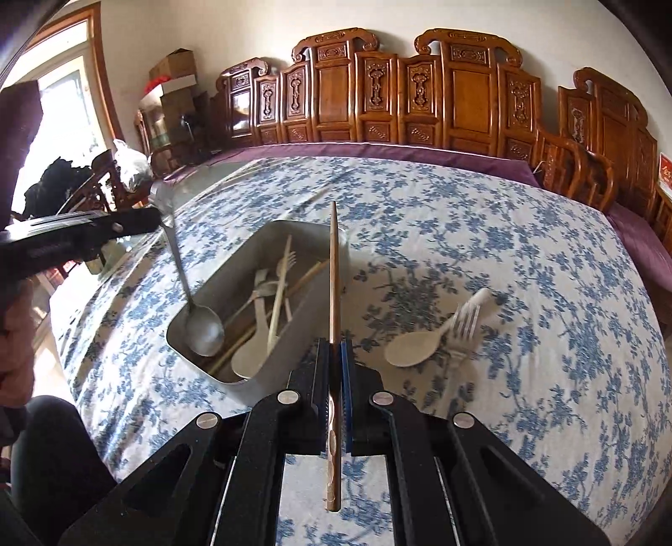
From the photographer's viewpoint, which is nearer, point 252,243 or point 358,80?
point 252,243

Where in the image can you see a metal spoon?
[203,331]

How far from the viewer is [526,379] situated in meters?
0.183

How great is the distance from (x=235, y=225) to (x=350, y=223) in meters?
0.215

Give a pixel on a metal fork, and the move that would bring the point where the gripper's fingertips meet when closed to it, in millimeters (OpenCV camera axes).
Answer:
(464,325), offset (132, 7, 110)

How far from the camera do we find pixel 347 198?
1.524 ft

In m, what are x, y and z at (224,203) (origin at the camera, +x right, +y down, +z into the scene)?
(-0.253, -0.185, 0.541)

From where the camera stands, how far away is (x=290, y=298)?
0.962ft

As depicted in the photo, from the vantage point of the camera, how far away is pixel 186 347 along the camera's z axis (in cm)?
23.3

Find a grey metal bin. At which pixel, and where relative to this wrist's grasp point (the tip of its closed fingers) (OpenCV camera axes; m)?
(293, 229), offset (-0.054, -0.107, 0.197)

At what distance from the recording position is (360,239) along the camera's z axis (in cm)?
36.4

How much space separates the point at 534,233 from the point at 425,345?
30.3 cm

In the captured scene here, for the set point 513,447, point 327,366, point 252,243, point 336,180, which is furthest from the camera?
point 336,180

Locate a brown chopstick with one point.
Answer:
[333, 269]

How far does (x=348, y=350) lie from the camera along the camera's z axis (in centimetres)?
11.0

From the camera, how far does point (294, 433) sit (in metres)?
0.066

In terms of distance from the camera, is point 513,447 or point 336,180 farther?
point 336,180

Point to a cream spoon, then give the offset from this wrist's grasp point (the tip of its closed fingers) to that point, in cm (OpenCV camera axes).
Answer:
[414, 348], offset (7.3, 2.4, 9.9)

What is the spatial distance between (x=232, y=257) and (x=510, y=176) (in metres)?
0.986

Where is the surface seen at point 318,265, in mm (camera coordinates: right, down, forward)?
(-20, -22, 325)

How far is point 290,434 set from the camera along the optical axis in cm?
6.6

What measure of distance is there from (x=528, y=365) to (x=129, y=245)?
784mm
